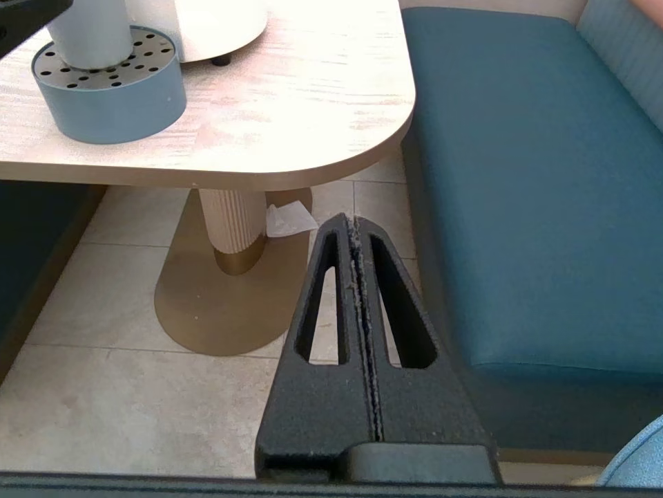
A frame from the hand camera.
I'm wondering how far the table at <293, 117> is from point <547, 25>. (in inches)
44.6 inches

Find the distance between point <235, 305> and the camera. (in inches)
43.0 inches

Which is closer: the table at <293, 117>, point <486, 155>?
the table at <293, 117>

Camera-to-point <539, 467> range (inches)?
34.5 inches

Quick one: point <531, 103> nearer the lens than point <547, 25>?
yes

